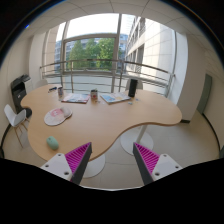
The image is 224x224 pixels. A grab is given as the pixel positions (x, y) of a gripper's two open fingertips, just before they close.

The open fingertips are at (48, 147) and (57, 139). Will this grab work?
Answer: Yes

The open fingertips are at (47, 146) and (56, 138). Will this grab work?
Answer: Yes

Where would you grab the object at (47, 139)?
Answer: [[48, 147], [57, 139]]

